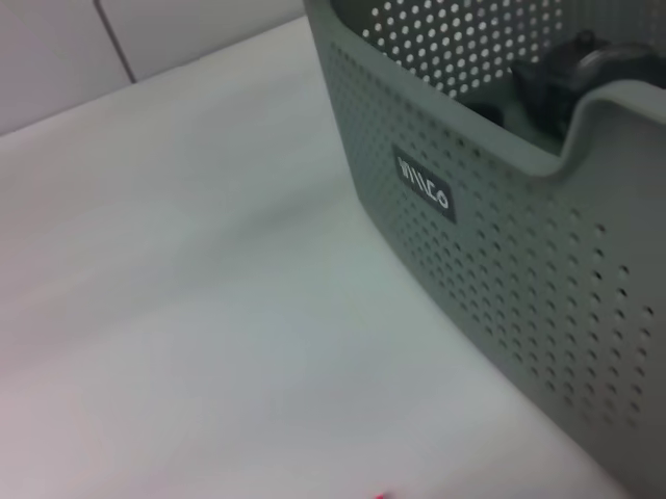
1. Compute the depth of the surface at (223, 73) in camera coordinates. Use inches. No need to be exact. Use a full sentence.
Seen from the camera, the surface at (223, 73) lies at a depth of 28 in.
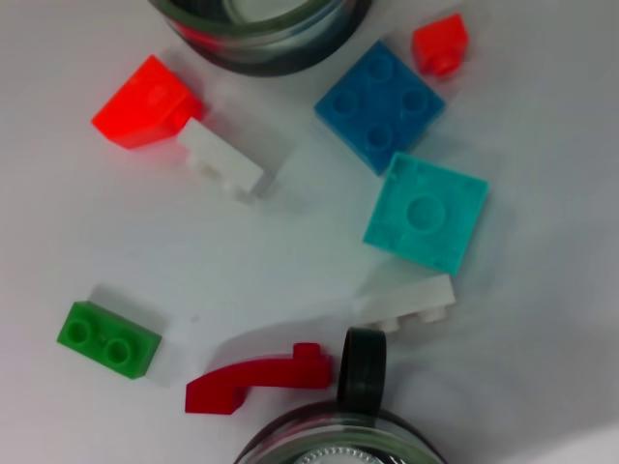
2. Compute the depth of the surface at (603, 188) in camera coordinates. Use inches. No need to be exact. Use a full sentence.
Seen from the camera, the surface at (603, 188) lies at a depth of 8 in.
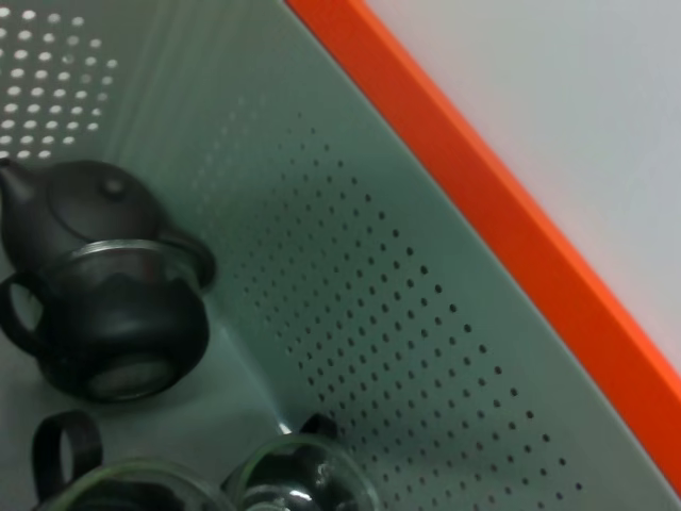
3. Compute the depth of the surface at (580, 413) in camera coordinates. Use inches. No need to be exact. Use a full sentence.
Seen from the camera, the surface at (580, 413) lies at a depth of 9 in.
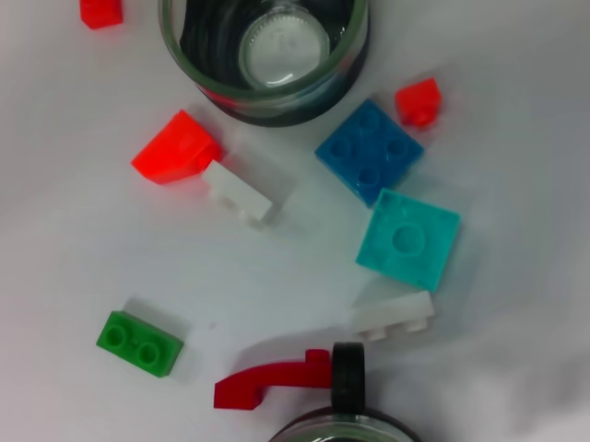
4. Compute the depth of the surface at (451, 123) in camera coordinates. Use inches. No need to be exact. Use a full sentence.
Seen from the camera, the surface at (451, 123) lies at a depth of 9 in.
